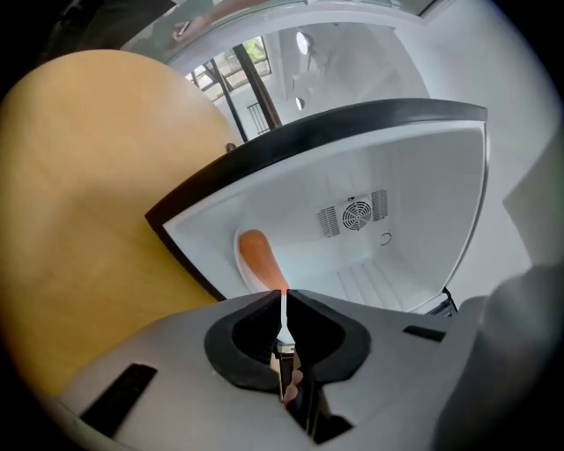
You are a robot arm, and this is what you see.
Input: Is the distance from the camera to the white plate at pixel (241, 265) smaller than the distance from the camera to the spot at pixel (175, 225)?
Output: no
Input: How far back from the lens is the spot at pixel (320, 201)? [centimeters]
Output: Approximately 30.9 centimeters.
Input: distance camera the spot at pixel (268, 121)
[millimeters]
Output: Roughly 672 millimeters.
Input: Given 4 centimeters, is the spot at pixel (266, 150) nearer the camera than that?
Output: no
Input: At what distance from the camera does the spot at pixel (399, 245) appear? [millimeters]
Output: The camera is 335 millimeters from the spot at pixel (399, 245).
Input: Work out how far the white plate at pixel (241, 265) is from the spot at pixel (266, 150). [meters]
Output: About 0.166 meters apart.
